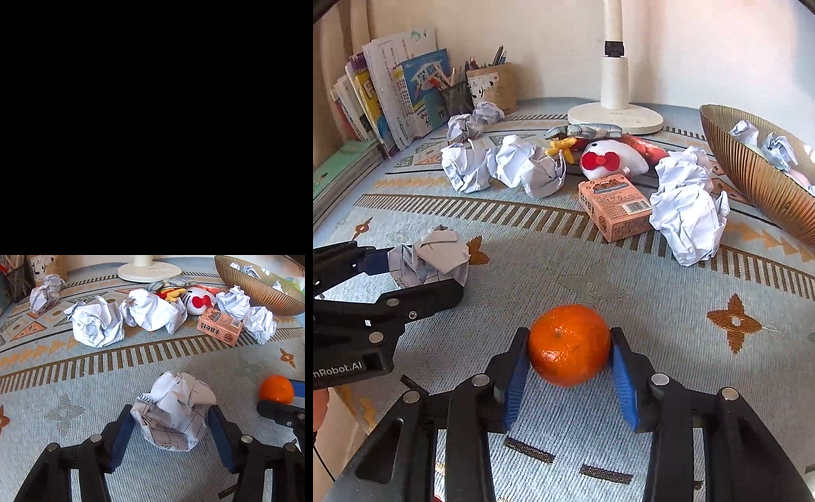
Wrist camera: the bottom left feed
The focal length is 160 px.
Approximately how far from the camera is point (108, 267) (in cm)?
36.2

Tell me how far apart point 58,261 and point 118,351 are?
0.327 m

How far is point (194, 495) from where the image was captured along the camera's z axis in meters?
0.091

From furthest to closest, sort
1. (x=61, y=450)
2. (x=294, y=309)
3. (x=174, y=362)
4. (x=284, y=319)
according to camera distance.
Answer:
(x=284, y=319) > (x=294, y=309) > (x=174, y=362) > (x=61, y=450)

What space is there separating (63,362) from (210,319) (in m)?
0.188

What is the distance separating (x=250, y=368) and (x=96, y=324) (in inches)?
7.09

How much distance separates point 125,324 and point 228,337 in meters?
0.135

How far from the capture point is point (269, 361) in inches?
6.68

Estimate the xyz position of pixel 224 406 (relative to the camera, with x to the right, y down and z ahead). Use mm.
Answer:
(66, 28, 135)

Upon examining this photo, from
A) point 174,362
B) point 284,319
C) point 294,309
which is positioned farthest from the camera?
point 284,319

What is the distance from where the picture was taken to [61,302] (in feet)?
0.808

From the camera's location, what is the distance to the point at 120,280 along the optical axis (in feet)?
0.976

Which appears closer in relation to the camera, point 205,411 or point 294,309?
point 205,411

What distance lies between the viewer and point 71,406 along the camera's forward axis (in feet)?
0.432

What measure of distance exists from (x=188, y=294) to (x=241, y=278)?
12.4 cm

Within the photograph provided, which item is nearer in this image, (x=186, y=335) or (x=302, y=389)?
(x=302, y=389)

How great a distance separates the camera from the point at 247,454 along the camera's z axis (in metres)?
0.061

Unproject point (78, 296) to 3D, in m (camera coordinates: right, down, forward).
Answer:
(-0.151, -0.155, 0.256)

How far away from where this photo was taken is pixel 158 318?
167mm

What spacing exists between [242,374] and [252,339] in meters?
0.080

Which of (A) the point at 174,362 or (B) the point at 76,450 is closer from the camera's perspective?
(B) the point at 76,450

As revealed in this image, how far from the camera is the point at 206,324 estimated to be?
18.4 centimetres

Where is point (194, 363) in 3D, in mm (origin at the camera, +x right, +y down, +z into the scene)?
(45, -17, 165)
